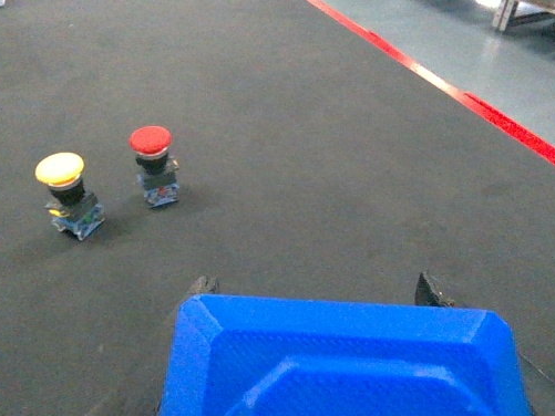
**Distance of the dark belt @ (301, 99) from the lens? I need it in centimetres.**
65.2

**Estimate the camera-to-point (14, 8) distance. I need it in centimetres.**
91.7

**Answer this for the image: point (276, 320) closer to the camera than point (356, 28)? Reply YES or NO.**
YES

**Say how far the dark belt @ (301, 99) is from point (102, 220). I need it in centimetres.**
34.2

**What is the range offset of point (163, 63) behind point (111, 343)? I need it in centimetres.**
38.7

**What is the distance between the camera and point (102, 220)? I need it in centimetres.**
44.4

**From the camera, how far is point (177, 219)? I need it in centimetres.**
45.0

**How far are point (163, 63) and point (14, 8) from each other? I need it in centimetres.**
43.8

